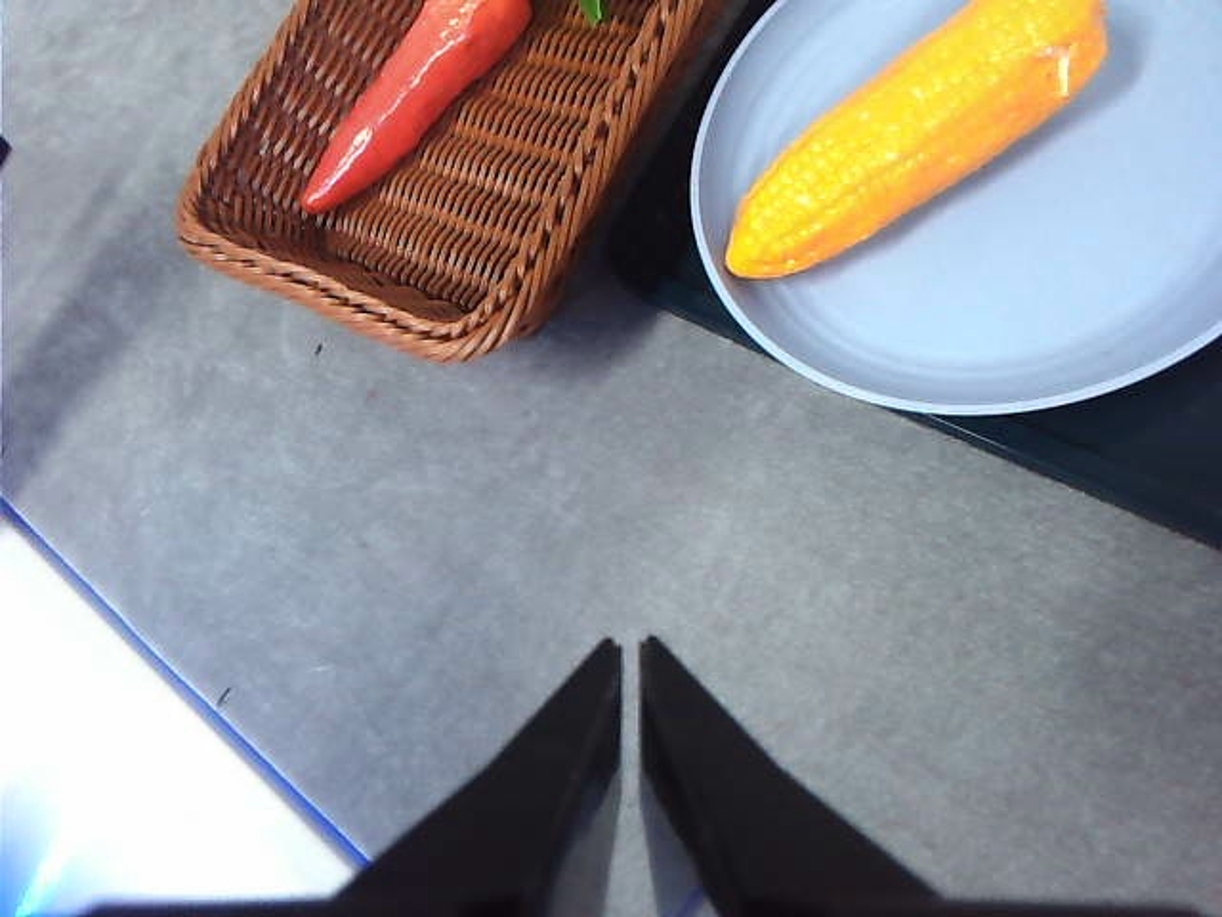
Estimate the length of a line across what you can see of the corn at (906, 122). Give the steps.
Actual size ≈ 4.3 cm
Edges: (873, 78), (953, 183)
Size in the image = √((953 − 873)² + (183 − 78)²) = 132 px
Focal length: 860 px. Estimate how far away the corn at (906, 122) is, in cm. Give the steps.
Depth = focal length × actual size / size in the image = 860 × 4.3 / 132 = 28.0 cm
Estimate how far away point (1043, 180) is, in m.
0.292
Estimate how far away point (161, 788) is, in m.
0.357
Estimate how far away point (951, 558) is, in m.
0.274
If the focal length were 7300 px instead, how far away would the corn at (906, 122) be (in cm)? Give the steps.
Depth = focal length × actual size / size in the image = 7300 × 4.3 / 132 = 237.8 cm
